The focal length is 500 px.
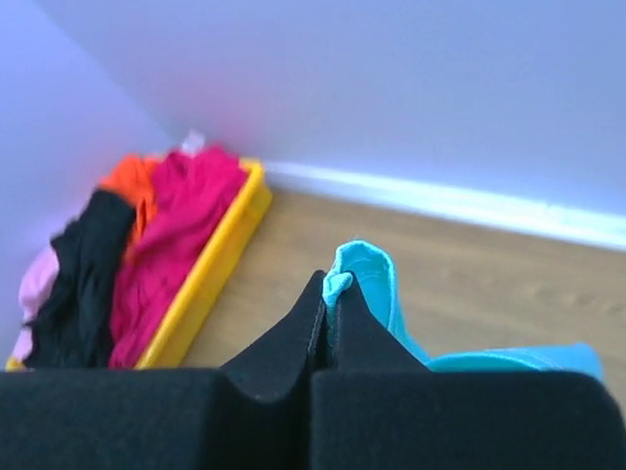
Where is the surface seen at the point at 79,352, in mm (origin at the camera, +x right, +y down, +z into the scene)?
(-270, 136, 606)

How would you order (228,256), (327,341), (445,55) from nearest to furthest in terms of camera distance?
(327,341) < (445,55) < (228,256)

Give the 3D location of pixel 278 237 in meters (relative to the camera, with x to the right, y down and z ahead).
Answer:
(-0.046, 0.003, 0.675)

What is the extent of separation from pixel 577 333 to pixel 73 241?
0.61 m

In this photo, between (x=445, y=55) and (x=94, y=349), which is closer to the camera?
(x=445, y=55)

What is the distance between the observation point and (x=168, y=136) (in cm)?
88.0

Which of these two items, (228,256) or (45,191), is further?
(45,191)

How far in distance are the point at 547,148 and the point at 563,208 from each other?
9.2 cm

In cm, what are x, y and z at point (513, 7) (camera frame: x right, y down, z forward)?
(14.0, -15.9, 33.1)

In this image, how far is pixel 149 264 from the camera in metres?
0.67

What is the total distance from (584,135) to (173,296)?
0.48m

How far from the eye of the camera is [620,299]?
424mm

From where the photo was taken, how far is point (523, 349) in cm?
42.1

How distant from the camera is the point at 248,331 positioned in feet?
2.00

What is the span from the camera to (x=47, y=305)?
0.66m

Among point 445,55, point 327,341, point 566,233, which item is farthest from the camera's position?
point 566,233

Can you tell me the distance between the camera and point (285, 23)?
1.542 ft

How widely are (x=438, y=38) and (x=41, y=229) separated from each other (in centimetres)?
63.1

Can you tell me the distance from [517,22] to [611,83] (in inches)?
3.27

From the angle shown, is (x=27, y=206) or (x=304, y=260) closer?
(x=304, y=260)

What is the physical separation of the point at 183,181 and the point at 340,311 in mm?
667

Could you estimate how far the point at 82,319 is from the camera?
621mm

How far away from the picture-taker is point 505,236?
51.4 centimetres
